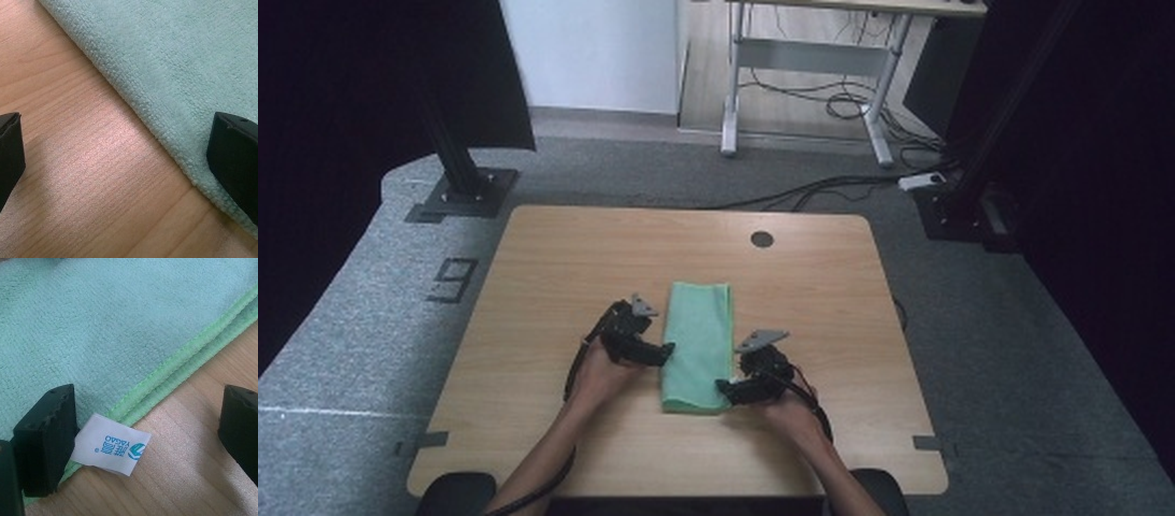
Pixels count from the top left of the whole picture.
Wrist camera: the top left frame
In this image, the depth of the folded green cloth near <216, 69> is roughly 4.6 inches.
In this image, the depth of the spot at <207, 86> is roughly 4.4 inches.
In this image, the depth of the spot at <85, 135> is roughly 4.2 inches.
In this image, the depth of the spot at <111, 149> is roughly 4.2 inches.
